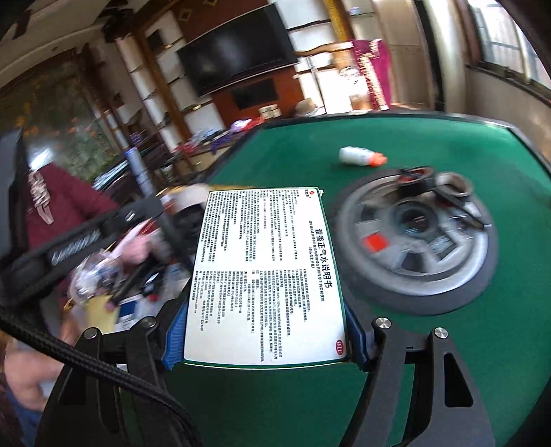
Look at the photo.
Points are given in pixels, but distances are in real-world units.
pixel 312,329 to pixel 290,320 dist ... 1.0 cm
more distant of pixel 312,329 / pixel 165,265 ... pixel 165,265
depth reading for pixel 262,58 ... 154.3 cm
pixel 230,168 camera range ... 48.0 cm
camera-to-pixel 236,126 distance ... 210.4 cm
